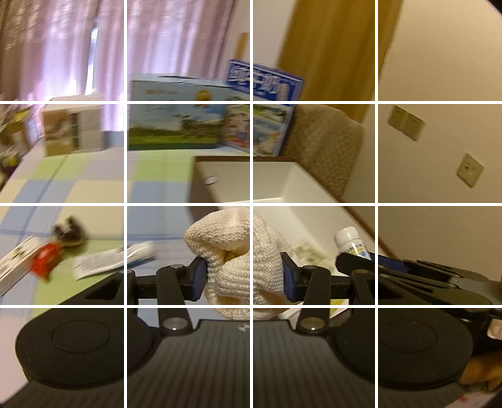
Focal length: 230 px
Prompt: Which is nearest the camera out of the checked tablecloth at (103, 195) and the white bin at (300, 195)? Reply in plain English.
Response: Between the checked tablecloth at (103, 195) and the white bin at (300, 195), the one that comes first in depth is the checked tablecloth.

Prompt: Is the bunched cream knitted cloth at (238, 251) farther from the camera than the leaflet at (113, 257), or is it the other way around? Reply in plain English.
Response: Seen from the camera, of the bunched cream knitted cloth at (238, 251) and the leaflet at (113, 257) the further one is the leaflet.

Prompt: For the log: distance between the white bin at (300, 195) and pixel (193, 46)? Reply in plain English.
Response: The distance from the white bin at (300, 195) to pixel (193, 46) is 48.7in.

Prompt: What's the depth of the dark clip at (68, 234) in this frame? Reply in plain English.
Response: The dark clip at (68, 234) is at a depth of 11.6in.

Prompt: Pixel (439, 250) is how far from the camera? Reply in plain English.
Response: The depth of pixel (439, 250) is 24.2in.

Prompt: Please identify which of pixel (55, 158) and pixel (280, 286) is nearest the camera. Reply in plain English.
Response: Out of pixel (55, 158) and pixel (280, 286), closest to the camera is pixel (280, 286).

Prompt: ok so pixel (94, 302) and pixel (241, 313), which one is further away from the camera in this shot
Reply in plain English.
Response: Of pixel (94, 302) and pixel (241, 313), the camera is farther from pixel (241, 313).

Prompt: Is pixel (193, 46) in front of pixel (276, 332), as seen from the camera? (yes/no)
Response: no

